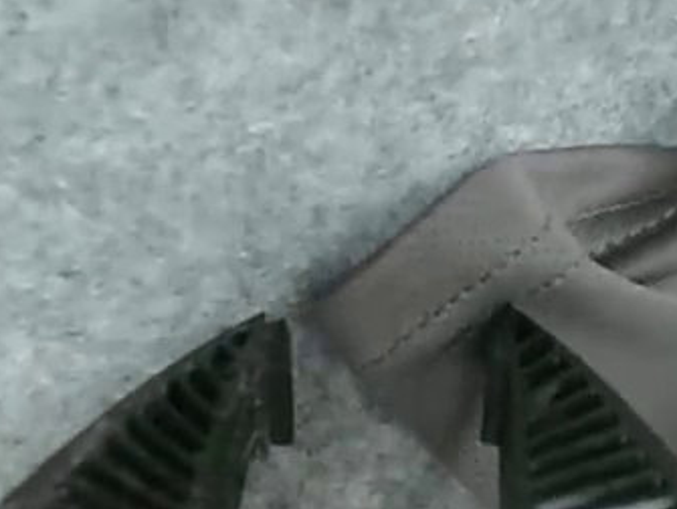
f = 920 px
the point at (360,180) z distance from camera ... 0.125 m
camera range to the point at (237,350) ... 0.118 m
the point at (81,61) z-depth ... 0.107 m
the point at (494,243) observed depth ... 0.125 m
Euclidean the point at (81,61)–the point at (237,350) ... 0.040 m
